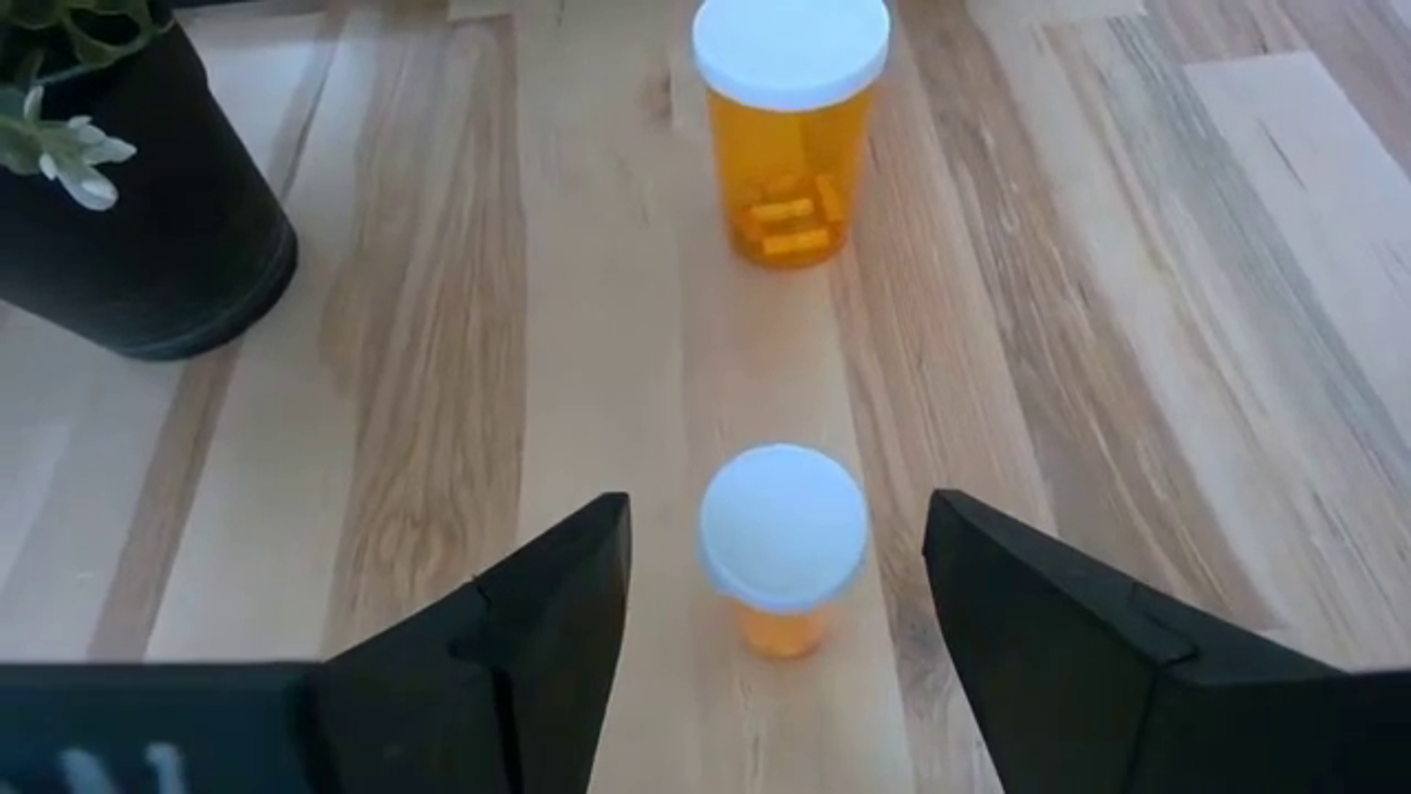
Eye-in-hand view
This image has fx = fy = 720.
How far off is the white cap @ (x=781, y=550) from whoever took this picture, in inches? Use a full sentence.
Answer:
From the lens, the white cap @ (x=781, y=550) is about 4.3 in away.
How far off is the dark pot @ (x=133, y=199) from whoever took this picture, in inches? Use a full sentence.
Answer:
From the lens, the dark pot @ (x=133, y=199) is about 6.6 in away.
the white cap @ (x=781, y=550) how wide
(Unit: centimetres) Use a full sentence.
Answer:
For the white cap @ (x=781, y=550), the width is 2.6 cm.
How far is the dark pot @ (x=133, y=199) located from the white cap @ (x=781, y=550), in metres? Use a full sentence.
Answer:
The distance separating the dark pot @ (x=133, y=199) and the white cap @ (x=781, y=550) is roughly 0.175 m.
